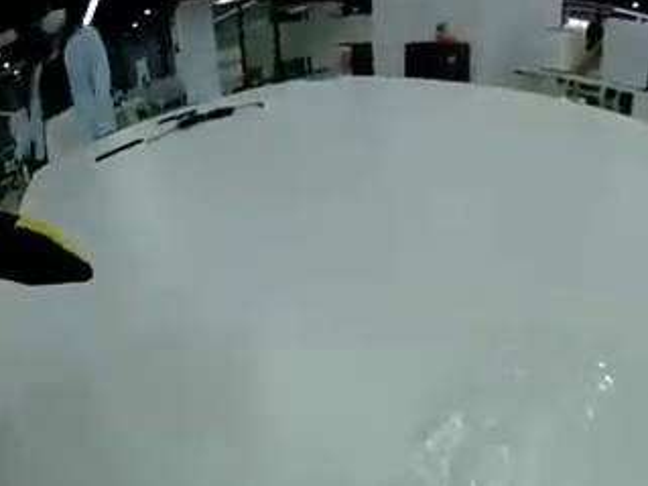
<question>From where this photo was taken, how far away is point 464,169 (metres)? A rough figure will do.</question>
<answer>Roughly 0.43 m from the viewpoint.</answer>
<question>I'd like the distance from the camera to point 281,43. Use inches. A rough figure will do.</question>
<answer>181 in, roughly.</answer>
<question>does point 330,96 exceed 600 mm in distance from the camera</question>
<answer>Yes</answer>
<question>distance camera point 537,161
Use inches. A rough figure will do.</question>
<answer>I'd estimate 18 in.</answer>
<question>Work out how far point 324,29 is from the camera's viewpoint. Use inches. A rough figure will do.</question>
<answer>I'd say 166 in.</answer>
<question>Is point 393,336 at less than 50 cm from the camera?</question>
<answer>Yes</answer>
